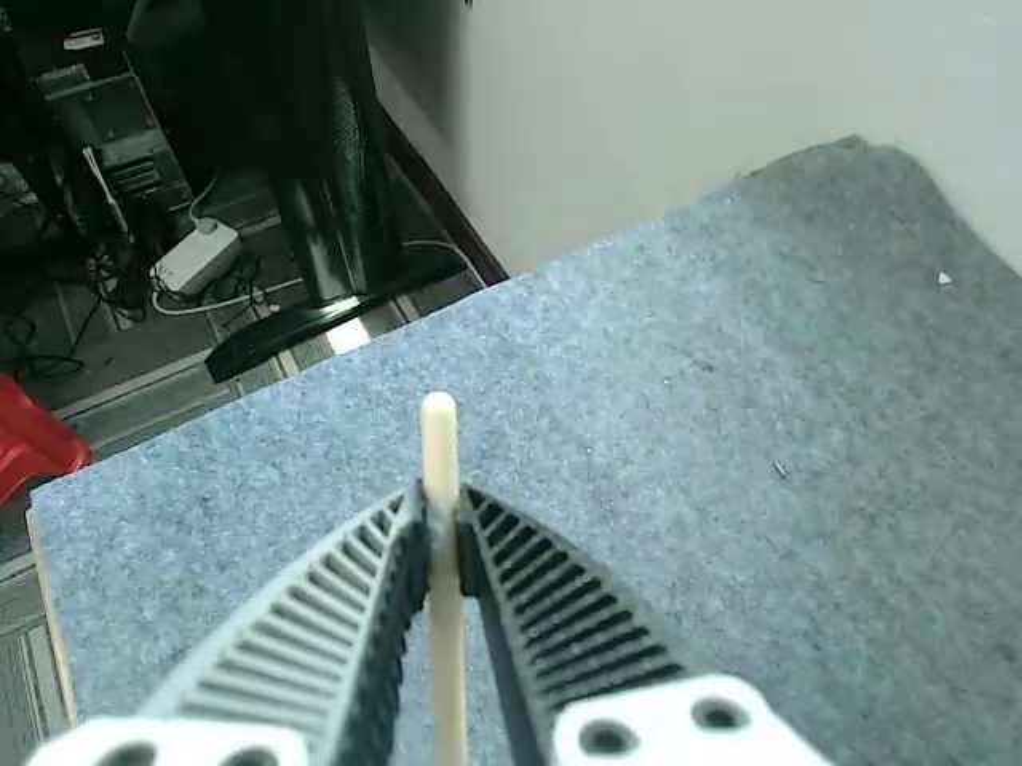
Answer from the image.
**Can the hand, opened 5.4 in, get around the white power strip?**
Yes

**Tell me which of the single wooden chopstick and the white power strip sits nearer to the lens. Tell me briefly.**
The single wooden chopstick.

**Give me the depth of the black stand. (Unit: inches) Tell me briefly.**
Looks like 42.1 in.

